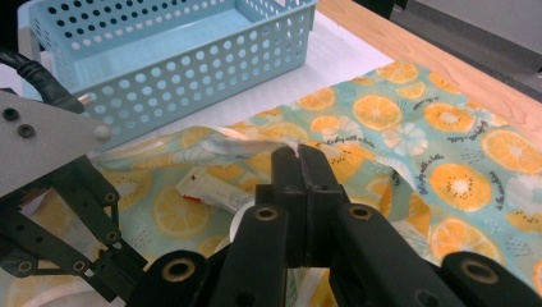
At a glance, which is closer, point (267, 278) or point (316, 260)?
point (267, 278)

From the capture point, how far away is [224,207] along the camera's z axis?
242mm

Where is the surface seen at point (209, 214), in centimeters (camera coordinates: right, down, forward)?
(-5.4, 5.3, 24.4)

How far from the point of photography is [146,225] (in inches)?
9.49

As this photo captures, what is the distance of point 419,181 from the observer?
0.822 feet

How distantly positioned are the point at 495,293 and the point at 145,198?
0.853ft

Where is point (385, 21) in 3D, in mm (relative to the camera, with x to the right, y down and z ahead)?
(191, -220, 456)

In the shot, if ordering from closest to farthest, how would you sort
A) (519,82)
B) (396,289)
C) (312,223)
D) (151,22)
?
(396,289)
(312,223)
(151,22)
(519,82)

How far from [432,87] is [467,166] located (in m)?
0.110

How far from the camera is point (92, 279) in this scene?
0.160 m

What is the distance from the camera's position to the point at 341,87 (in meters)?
0.326

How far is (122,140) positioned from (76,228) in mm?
96

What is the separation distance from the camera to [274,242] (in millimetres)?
62

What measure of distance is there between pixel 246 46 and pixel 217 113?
0.262 feet

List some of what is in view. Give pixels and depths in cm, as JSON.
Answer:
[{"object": "basket", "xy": [193, 58], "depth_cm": 26.7}]

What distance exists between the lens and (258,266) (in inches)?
2.16

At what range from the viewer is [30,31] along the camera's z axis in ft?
0.972

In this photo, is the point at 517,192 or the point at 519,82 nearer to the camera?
the point at 517,192
